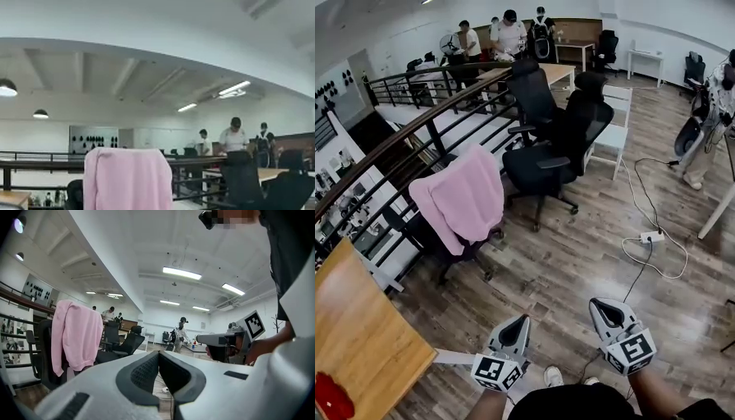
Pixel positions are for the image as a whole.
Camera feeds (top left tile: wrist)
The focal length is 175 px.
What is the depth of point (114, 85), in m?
6.730
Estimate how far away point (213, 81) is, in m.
5.980
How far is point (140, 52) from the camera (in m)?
1.909
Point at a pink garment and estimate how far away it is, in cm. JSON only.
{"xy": [128, 182], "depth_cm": 70.9}
